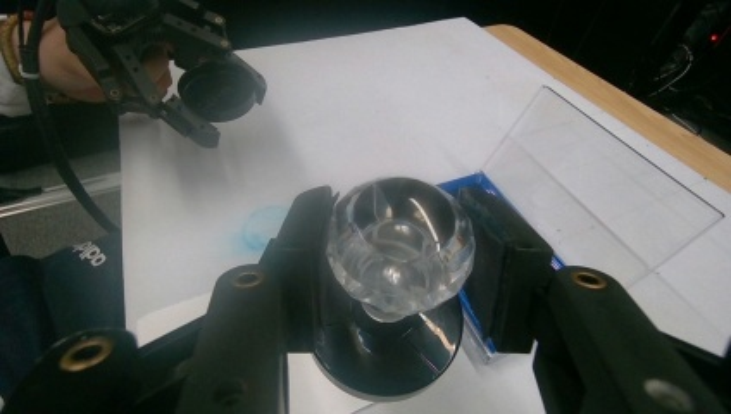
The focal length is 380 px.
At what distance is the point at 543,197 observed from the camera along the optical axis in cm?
28.0

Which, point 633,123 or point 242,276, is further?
point 633,123

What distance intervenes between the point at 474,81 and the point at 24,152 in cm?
140.5

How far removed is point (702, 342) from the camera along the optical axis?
243mm

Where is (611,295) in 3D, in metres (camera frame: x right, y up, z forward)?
(0.043, -0.016, 0.065)

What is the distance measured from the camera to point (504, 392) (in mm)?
216

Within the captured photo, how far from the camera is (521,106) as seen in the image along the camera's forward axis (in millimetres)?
421

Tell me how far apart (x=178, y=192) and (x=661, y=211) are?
1.114ft

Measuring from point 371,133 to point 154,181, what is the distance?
7.88 inches

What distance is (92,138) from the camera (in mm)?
1204

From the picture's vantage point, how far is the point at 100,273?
31.0cm

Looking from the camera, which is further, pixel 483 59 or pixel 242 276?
pixel 483 59

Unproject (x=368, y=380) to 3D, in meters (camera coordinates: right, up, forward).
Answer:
(0.001, -0.043, 0.093)

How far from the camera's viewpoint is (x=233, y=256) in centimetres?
26.9

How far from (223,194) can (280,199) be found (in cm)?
4.8

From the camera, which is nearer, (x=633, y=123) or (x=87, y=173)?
(x=633, y=123)

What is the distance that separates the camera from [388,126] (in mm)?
382

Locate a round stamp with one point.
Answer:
[400,237]
